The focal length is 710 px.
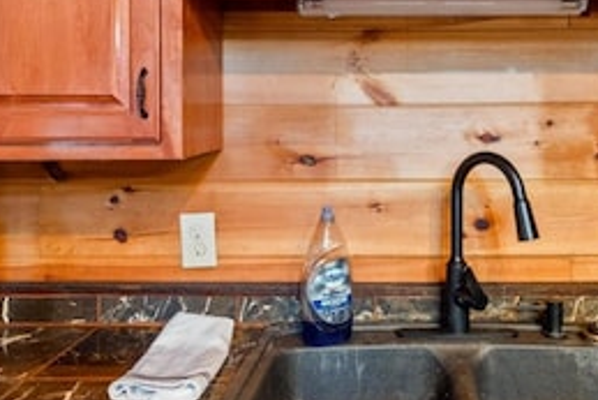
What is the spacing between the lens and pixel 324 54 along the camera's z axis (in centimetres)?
162

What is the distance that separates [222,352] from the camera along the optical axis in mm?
1444

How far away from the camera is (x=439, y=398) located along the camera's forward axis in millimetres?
1480

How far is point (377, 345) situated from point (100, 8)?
0.85m

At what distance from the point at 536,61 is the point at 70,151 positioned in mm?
974

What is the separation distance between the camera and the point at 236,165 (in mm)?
1685

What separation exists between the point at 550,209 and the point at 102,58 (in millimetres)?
978

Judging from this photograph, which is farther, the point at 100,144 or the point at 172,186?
the point at 172,186

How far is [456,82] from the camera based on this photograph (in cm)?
156

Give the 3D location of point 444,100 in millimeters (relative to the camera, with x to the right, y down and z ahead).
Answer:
(333, -227, 1573)

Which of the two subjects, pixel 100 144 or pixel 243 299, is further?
pixel 243 299

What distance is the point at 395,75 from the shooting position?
1589 mm

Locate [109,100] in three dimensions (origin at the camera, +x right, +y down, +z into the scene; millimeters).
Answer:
(-333, -188, 1384)

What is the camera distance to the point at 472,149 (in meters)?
1.57

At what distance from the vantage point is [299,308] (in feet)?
5.47

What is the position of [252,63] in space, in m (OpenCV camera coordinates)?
(-0.10, -0.31, 1.65)

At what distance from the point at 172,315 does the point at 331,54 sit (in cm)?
69

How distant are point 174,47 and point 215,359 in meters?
0.58

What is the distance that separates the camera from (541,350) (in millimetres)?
1439

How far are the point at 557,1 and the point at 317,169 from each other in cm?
66
